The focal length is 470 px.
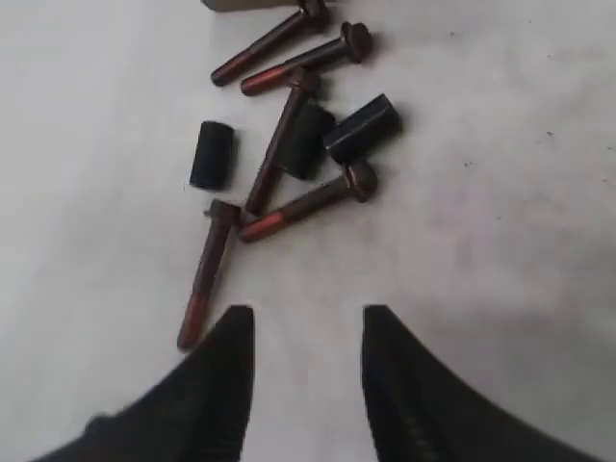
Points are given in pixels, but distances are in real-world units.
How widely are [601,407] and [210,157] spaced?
0.193 m

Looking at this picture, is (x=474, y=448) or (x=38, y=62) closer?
(x=474, y=448)

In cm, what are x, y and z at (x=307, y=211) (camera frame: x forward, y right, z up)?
(22.0, -0.1, -0.1)

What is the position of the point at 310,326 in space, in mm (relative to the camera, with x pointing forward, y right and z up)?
(209, 0, -52)

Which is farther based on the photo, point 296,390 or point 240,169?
point 240,169

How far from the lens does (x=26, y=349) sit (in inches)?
11.35

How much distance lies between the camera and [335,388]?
0.197m

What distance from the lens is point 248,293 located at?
228 millimetres

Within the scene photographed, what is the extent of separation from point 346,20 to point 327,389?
17.8 centimetres

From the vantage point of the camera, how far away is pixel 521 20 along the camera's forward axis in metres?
0.204

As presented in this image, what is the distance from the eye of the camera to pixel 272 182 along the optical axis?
0.774 ft

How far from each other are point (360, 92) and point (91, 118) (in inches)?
7.48

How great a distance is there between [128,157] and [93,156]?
31 mm

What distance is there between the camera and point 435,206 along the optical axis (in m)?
0.198

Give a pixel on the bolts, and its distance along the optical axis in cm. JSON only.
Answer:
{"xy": [207, 274], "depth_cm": 23.3}

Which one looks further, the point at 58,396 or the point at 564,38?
the point at 58,396

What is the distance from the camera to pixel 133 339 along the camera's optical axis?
0.829ft

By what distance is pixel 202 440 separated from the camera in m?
0.066
